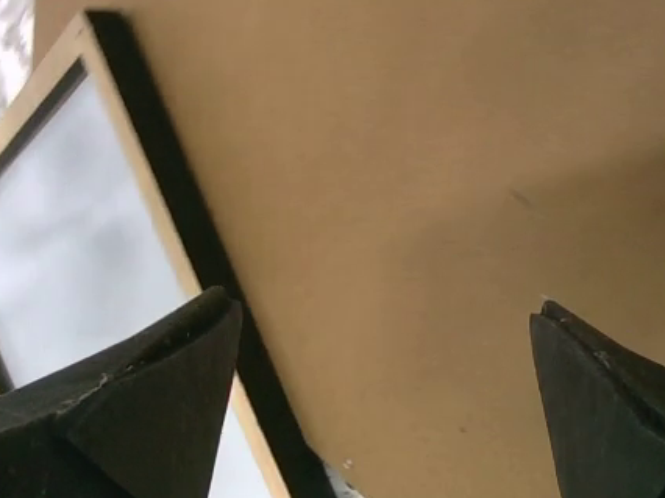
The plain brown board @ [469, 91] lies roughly 9.6 cm from the fingertips.
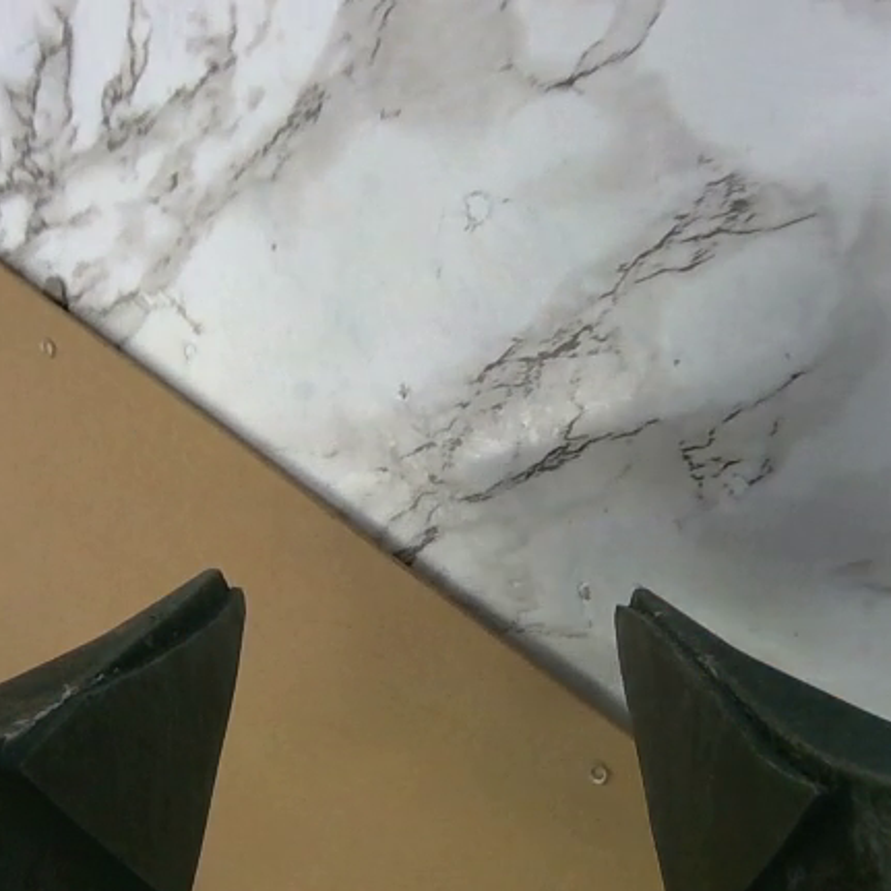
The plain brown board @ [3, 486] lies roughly 18.0 cm from the fingertips.
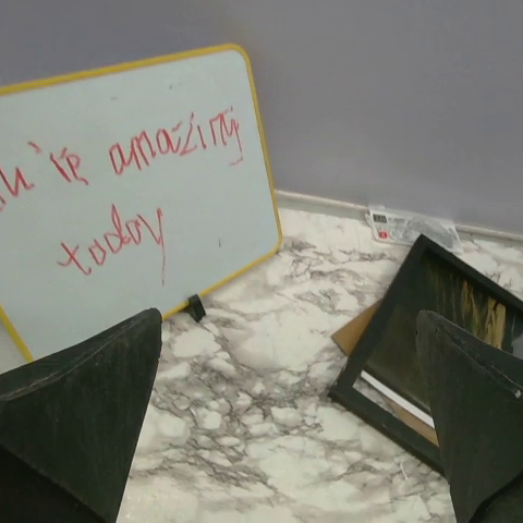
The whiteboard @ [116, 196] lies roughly 36.0 cm from the fingertips.
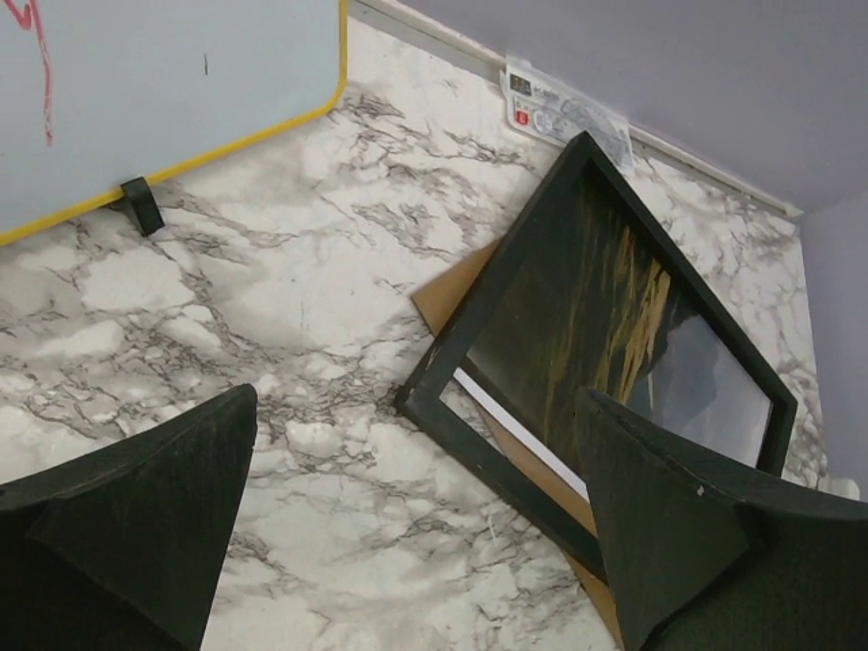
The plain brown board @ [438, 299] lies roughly 28.0 cm from the fingertips.
